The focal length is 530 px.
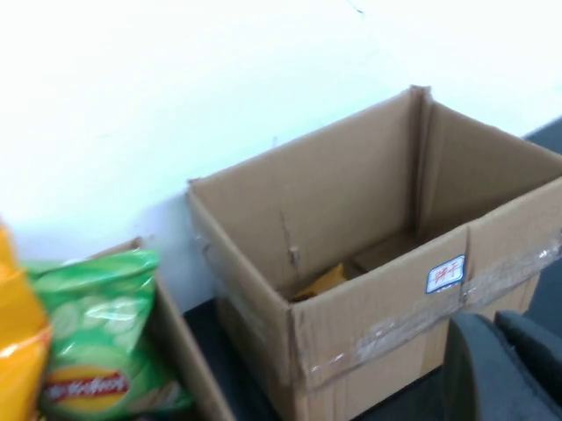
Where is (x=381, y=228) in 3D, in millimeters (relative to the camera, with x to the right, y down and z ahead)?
(126, 13, 642)

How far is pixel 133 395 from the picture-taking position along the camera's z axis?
1.324 ft

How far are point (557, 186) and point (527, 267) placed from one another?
8.0 cm

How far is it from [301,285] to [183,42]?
30.4 cm

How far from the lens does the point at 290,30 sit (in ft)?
1.599

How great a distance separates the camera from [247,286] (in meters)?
0.400

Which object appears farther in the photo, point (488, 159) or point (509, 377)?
point (488, 159)

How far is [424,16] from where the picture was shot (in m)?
0.565

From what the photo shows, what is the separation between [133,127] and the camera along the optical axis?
1.497ft

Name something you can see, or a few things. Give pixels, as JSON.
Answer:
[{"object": "small yellow packet", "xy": [325, 283]}]

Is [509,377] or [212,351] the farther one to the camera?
[212,351]

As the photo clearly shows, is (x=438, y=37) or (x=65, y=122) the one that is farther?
(x=438, y=37)

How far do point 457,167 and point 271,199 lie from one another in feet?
0.676

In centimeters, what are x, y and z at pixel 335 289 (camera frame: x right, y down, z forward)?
(4.0, 4.9, 36.2)

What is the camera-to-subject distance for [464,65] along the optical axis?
638mm

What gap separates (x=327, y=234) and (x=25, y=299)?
345 millimetres

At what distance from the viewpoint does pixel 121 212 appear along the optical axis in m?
0.492

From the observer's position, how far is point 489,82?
0.680 metres
